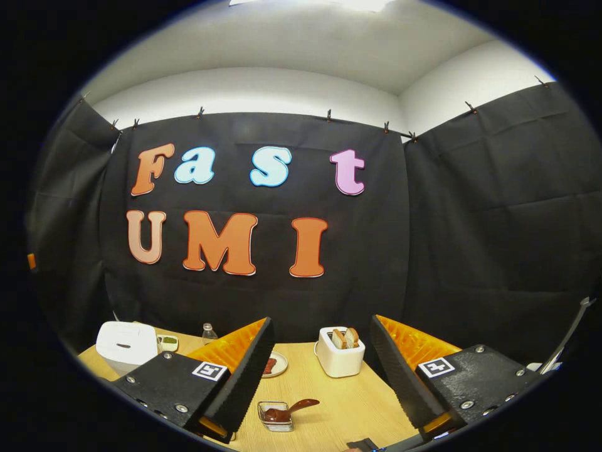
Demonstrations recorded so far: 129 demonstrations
Query: Is the small plate at pixel (278, 366) less than 30 centimetres out from the lens?
Result: No.
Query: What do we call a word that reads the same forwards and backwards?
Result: It is called a palindrome.
Query: What depth does the camera see the little bottle at pixel (207, 333) at? (Unit: centimeters) A rough figure will do.
Result: It's about 52 centimetres away.
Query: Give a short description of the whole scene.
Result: A gripper with two black and orange fingers reaches over a light wooden table holding a few kitchen items. Behind it hang dark curtains decorated with colourful letters, with a white wall and ceiling above.
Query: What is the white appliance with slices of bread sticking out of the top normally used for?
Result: It is normally used for toasting bread.
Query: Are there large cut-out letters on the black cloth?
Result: Yes, several large letters are fixed to the black cloth.
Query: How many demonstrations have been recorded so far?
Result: So far, 129 demonstrations have been recorded.
